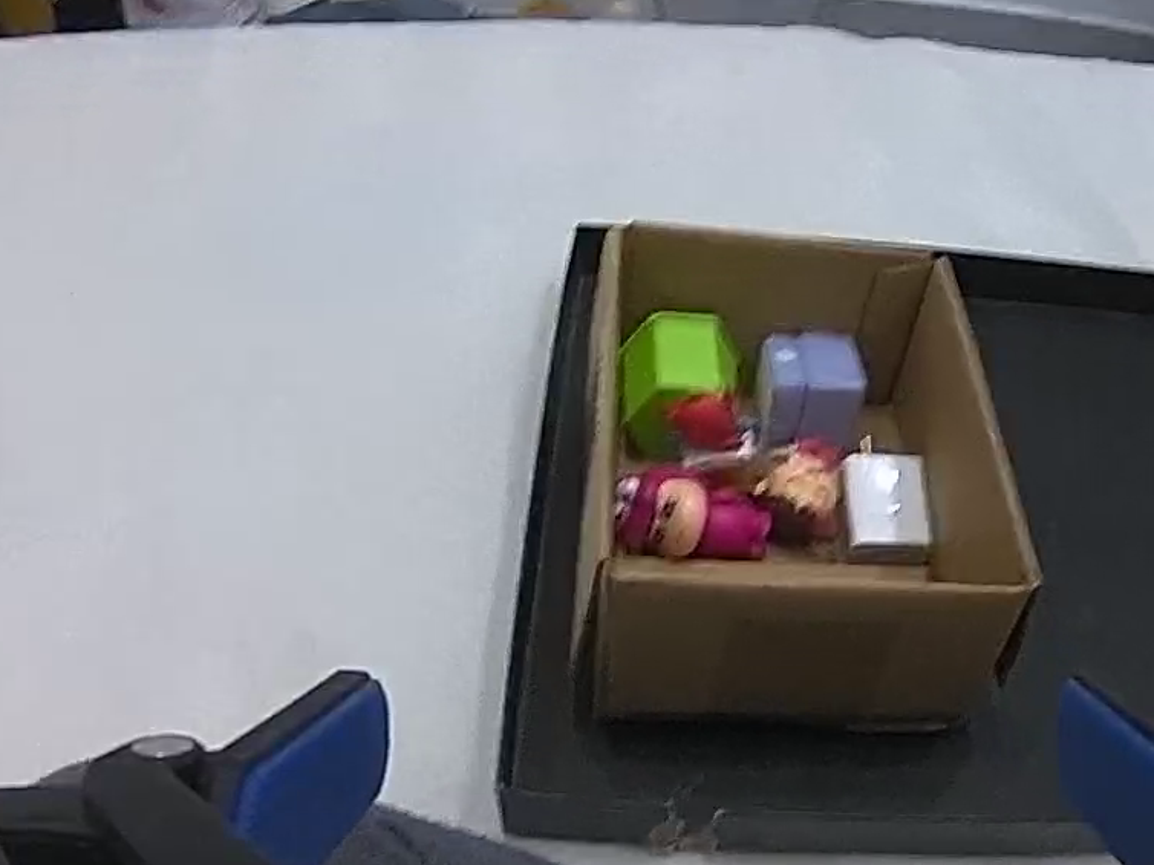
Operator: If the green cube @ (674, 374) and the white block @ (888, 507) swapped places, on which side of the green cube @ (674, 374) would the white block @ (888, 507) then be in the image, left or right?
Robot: left
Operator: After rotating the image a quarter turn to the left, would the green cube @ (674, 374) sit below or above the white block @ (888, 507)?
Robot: below
